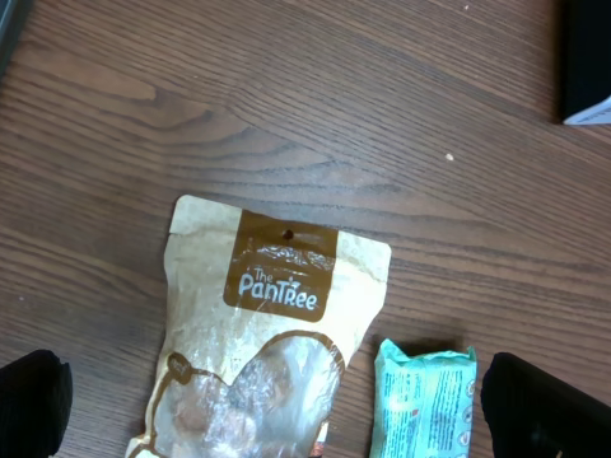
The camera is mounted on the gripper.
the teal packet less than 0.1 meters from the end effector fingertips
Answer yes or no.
No
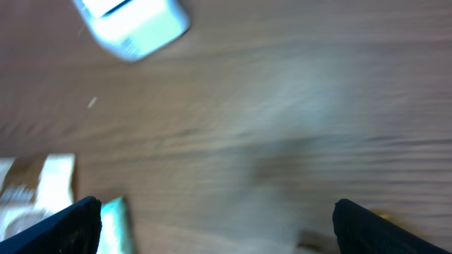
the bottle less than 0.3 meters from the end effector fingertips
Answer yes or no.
Yes
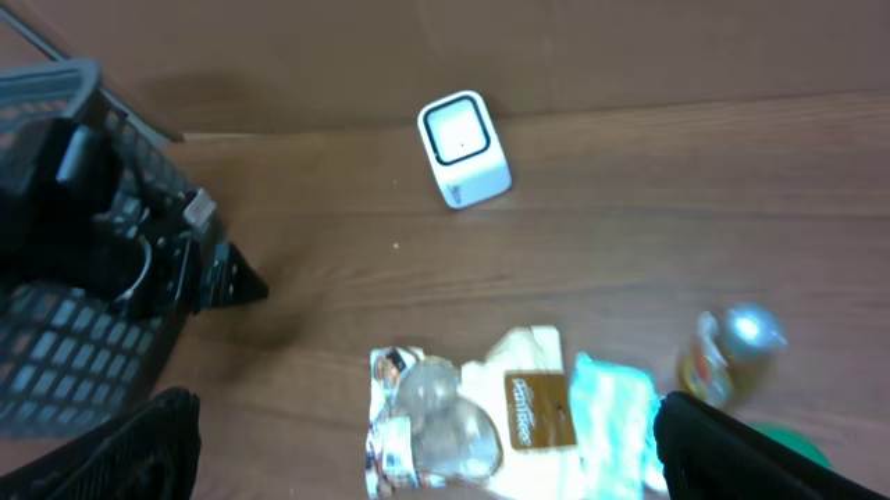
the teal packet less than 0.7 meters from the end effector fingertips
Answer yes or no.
Yes
